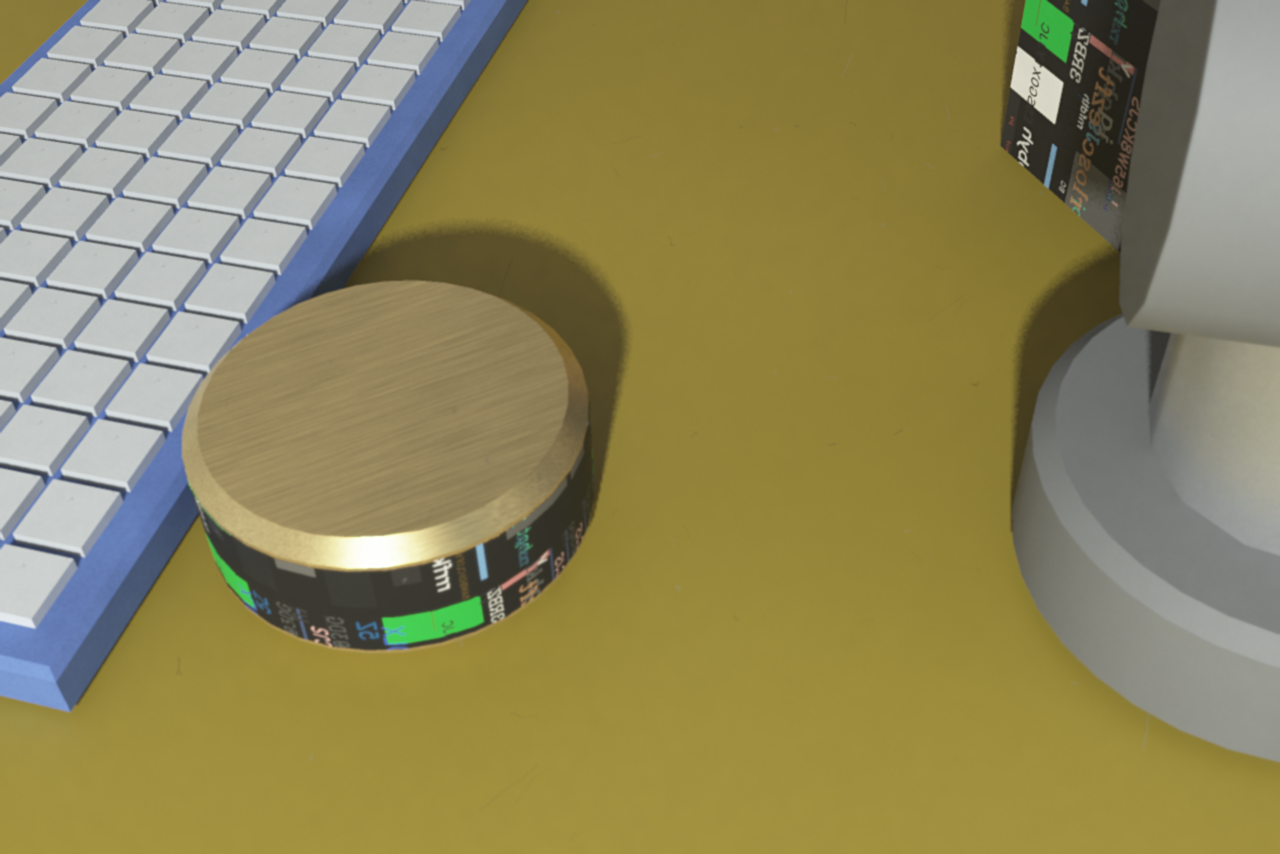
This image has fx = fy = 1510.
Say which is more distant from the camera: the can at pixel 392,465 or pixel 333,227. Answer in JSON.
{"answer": "pixel 333,227"}
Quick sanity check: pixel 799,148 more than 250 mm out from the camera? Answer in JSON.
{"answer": true}
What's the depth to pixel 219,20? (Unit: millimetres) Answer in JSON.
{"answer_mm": 460}
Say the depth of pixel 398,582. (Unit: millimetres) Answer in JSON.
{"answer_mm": 291}
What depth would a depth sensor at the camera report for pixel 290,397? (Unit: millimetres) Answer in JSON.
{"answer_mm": 315}
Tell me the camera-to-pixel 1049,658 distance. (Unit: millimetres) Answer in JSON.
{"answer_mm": 307}
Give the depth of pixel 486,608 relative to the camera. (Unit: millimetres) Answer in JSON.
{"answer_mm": 305}
